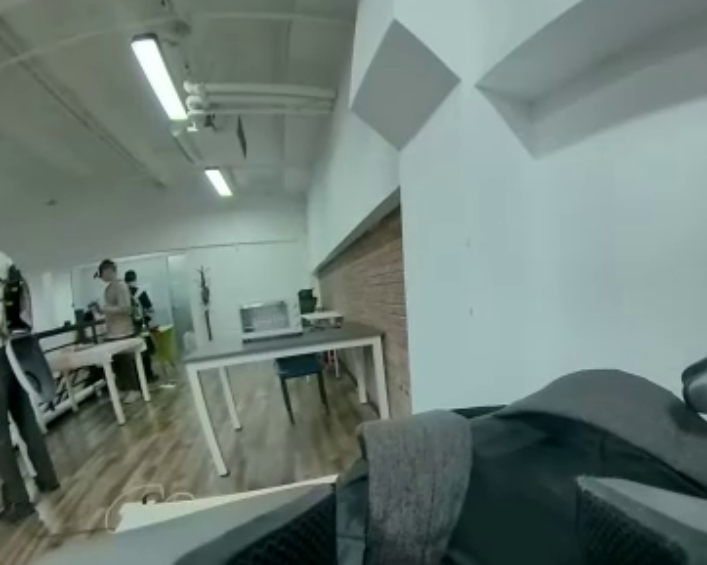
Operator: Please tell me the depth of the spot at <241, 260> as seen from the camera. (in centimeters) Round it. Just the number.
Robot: 609
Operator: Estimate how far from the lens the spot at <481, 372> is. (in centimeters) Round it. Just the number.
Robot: 58
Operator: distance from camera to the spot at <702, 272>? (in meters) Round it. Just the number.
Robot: 0.25
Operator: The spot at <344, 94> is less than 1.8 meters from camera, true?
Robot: No.
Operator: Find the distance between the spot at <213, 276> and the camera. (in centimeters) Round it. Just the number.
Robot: 600
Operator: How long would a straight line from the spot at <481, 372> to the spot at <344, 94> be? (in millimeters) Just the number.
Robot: 2587
